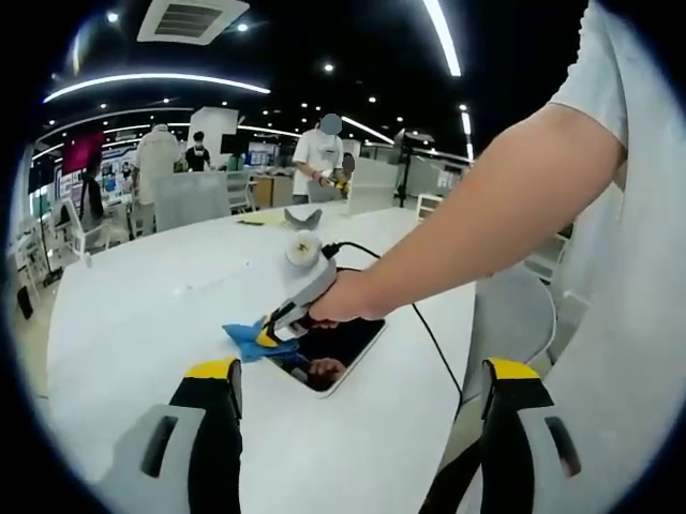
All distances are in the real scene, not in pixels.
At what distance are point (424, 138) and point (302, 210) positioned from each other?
17.330 ft

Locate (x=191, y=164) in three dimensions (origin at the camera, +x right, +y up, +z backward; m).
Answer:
(-2.904, 1.722, -2.931)

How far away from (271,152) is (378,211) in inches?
188.39

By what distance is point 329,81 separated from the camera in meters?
3.42

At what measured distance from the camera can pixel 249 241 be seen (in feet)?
2.57

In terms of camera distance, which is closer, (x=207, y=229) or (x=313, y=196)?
(x=207, y=229)

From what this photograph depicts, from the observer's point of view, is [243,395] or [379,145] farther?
[379,145]

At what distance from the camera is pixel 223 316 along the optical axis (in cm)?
39.2

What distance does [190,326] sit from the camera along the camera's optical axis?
34.0cm

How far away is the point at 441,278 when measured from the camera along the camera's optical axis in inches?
8.15

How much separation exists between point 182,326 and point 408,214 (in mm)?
1718

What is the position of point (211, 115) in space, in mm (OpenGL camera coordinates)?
(-3697, 3757, -3988)

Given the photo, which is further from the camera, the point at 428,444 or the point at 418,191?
the point at 418,191

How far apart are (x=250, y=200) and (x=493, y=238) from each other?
3.62 meters

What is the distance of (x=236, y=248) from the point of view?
2.308 ft

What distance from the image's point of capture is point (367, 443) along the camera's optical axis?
0.717 ft

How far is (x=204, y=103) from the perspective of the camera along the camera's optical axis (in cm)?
372.0

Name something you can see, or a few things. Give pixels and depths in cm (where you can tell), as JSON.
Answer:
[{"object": "white table", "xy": [150, 311]}, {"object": "black cable", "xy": [431, 335]}, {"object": "blue cleaning cloth", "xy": [240, 342], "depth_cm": 32.6}, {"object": "dark rectangular mirror", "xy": [340, 353]}]
